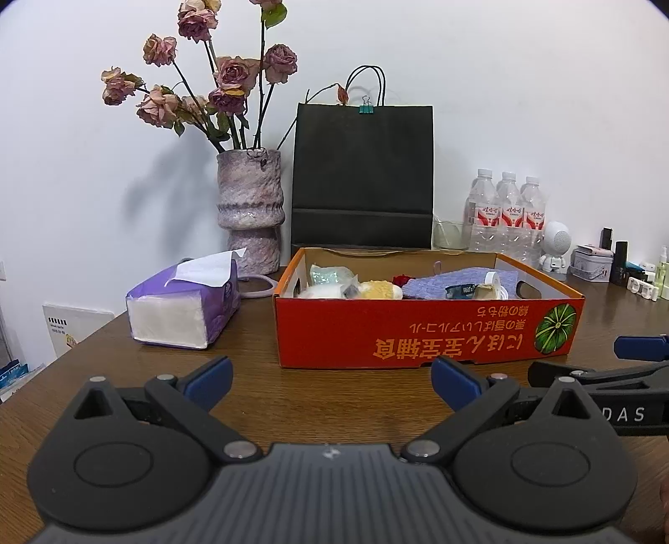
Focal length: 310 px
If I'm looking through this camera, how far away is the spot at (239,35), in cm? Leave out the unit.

53.9

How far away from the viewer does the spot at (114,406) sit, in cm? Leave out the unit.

6.6

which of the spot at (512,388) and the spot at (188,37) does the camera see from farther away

spot at (188,37)

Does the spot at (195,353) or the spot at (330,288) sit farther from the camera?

spot at (330,288)

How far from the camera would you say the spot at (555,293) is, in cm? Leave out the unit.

31.5

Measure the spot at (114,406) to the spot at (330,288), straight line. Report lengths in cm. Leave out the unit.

29.0

